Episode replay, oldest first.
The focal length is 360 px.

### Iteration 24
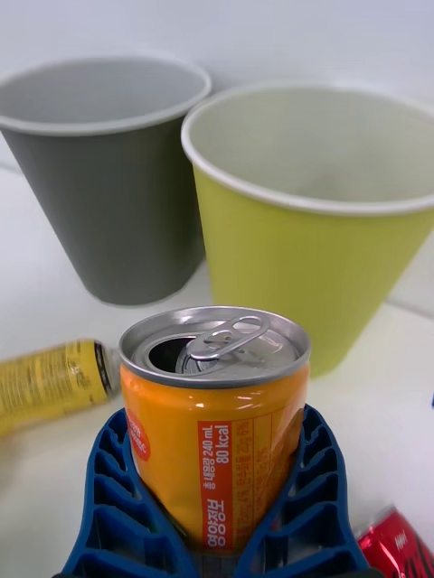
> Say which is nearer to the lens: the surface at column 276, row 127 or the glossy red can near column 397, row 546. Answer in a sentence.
Of the surface at column 276, row 127 and the glossy red can near column 397, row 546, the one in front from the camera's view is the glossy red can near column 397, row 546.
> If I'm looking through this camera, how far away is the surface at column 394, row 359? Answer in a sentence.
Relative to the camera, the surface at column 394, row 359 sits at a depth of 39.1 cm.
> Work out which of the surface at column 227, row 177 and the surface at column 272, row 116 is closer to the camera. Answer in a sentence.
When the surface at column 227, row 177 and the surface at column 272, row 116 are compared by distance to the camera, the closer is the surface at column 227, row 177.

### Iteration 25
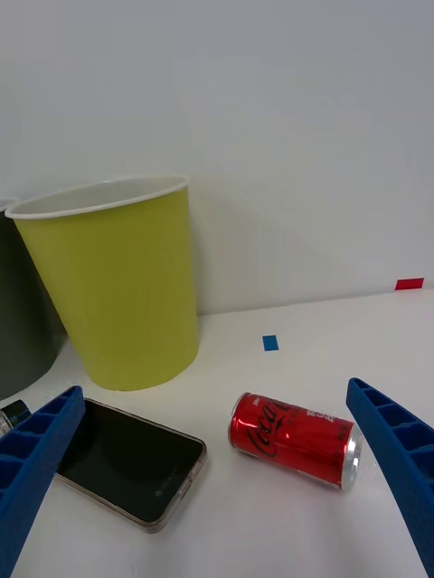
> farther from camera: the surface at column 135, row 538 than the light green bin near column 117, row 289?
No.
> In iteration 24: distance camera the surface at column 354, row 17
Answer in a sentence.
As far as I can tell, the surface at column 354, row 17 is 28.0 cm from the camera.
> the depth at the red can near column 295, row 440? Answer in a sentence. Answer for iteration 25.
Looking through the camera, the red can near column 295, row 440 is about 28.7 cm away.
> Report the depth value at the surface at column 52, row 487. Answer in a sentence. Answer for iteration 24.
The distance between the lens and the surface at column 52, row 487 is 30.2 cm.
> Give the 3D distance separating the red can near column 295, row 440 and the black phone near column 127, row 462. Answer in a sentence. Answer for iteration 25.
Between the red can near column 295, row 440 and the black phone near column 127, row 462, the distance is 14.0 cm.
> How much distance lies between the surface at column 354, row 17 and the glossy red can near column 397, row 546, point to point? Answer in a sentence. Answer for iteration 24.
The 3D distance between the surface at column 354, row 17 and the glossy red can near column 397, row 546 comes to 39.0 cm.
